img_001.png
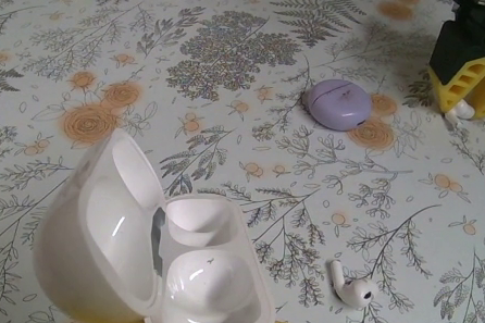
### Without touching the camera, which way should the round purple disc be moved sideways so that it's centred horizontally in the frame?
left

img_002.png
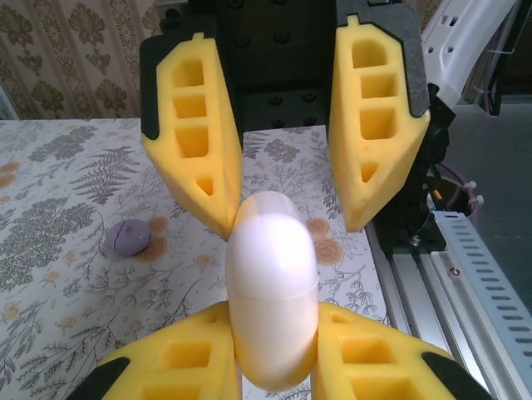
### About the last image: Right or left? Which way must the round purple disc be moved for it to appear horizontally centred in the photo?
right

